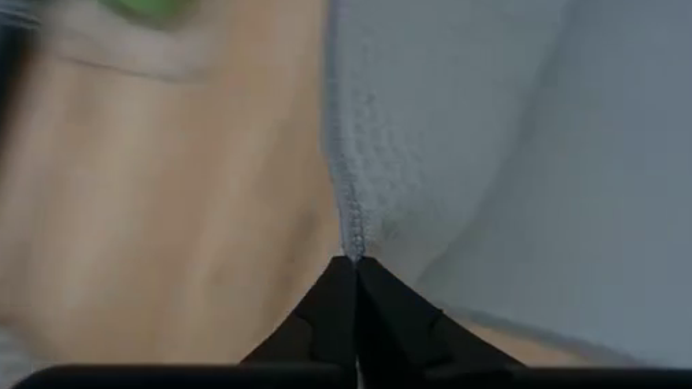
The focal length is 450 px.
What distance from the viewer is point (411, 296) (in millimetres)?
82

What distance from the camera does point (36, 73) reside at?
30.8cm

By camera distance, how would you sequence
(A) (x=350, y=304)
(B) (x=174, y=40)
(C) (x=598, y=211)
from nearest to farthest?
(A) (x=350, y=304)
(C) (x=598, y=211)
(B) (x=174, y=40)

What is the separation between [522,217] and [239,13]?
8.04 inches

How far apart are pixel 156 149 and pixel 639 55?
268mm

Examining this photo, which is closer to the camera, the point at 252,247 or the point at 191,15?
the point at 252,247

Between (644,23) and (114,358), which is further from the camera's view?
(114,358)

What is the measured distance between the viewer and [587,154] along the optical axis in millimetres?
219

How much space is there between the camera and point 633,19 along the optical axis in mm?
224

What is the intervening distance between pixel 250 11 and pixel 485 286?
0.210 metres

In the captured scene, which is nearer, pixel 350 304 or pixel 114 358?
pixel 350 304

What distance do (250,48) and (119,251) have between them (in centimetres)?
15.0

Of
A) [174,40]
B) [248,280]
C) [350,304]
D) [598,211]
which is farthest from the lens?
[174,40]

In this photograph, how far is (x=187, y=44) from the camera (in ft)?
0.920

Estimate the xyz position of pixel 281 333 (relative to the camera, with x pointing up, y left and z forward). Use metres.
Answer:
(-0.021, 0.010, 0.066)

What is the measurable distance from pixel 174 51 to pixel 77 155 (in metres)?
0.097

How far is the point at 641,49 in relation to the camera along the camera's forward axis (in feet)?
0.725

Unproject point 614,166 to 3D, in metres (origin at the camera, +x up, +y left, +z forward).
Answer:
(0.013, -0.126, 0.216)

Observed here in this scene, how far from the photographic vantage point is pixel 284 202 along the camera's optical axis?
0.250m

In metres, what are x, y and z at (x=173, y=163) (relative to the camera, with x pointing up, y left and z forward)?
(0.019, 0.108, 0.270)

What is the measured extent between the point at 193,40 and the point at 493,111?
18.8 cm

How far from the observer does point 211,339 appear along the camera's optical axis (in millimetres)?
248

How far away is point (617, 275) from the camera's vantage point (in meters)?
0.209
